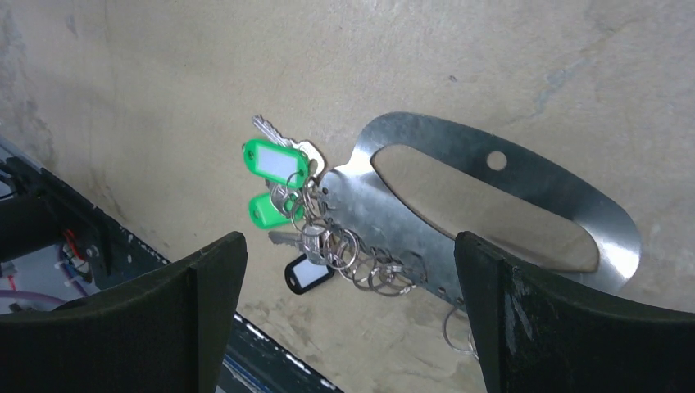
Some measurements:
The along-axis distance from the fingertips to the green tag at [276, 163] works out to 6 cm.
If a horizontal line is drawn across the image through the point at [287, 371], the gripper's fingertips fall above it.
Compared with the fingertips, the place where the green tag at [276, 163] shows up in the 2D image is higher.
